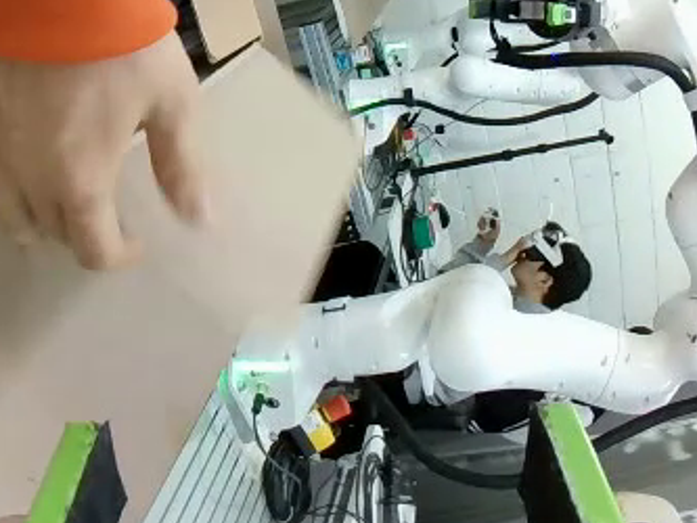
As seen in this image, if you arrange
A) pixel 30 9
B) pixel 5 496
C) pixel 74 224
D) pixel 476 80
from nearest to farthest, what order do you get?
pixel 30 9
pixel 74 224
pixel 5 496
pixel 476 80

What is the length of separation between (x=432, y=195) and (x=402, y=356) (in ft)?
5.976

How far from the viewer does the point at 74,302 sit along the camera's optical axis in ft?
1.630

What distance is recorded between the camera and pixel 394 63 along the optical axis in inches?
87.11

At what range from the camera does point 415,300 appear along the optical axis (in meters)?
1.016

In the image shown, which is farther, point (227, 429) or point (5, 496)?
point (227, 429)

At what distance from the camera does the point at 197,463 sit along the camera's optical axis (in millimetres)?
906

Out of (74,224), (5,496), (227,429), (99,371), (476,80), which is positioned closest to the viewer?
(74,224)

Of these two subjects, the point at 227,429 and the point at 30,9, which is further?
the point at 227,429

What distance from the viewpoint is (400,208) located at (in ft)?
7.259

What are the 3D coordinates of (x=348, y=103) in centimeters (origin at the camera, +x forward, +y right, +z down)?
(194.6, 0.3, -41.2)

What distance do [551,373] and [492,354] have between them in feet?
0.260

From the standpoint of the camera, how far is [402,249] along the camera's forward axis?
2.195m

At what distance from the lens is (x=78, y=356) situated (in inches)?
19.41

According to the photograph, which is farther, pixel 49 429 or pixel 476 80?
pixel 476 80

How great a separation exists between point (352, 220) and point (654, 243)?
79.89 inches

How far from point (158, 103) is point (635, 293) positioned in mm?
3653

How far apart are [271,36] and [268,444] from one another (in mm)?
594

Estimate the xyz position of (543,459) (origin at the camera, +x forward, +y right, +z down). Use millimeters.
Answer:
(134, 36, 36)

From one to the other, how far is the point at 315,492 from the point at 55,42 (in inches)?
42.59

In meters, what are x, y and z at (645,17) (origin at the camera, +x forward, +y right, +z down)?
(0.913, 0.397, -0.314)

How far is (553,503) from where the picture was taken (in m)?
0.124

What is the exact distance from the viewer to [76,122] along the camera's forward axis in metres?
0.302
